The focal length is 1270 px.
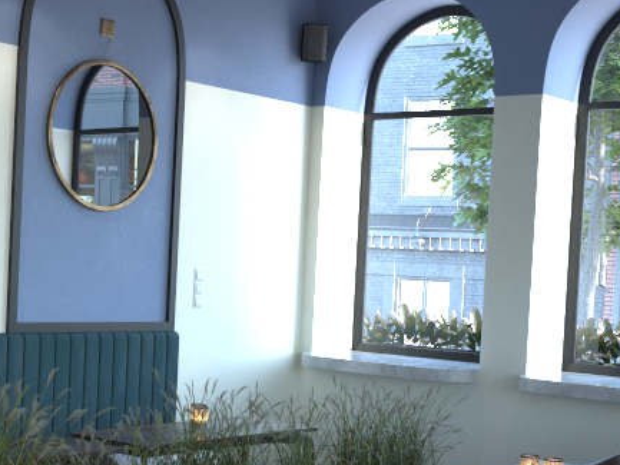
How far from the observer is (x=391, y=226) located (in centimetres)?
896

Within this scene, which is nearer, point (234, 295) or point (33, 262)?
point (33, 262)

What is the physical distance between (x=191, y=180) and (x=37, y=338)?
5.16 ft

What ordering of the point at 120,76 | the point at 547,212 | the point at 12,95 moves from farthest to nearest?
the point at 547,212
the point at 120,76
the point at 12,95

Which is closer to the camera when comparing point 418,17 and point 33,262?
point 33,262

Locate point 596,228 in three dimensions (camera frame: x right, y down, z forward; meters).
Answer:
(1.77, -0.02, 8.05)

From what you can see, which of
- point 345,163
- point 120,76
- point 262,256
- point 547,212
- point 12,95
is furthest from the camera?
point 345,163

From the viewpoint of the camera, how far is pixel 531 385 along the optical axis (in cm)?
739

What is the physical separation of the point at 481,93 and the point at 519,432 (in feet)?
7.55

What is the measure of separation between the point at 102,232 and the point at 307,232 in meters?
1.92

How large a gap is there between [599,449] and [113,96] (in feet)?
11.4

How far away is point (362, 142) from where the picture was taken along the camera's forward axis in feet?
29.9

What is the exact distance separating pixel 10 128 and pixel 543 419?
3.54 m

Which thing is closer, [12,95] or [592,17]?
[12,95]

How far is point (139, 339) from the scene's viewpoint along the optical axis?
7398 millimetres

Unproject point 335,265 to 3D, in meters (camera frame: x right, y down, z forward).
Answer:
(0.18, 0.23, 8.89)

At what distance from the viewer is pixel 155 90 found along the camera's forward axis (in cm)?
758

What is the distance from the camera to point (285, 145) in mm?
8588

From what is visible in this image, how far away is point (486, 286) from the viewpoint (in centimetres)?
792

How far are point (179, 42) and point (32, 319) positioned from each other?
1.97 m

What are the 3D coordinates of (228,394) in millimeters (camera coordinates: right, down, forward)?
(-528, 1048, 8166)

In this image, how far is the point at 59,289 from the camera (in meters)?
7.00

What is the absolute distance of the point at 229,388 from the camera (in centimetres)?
818
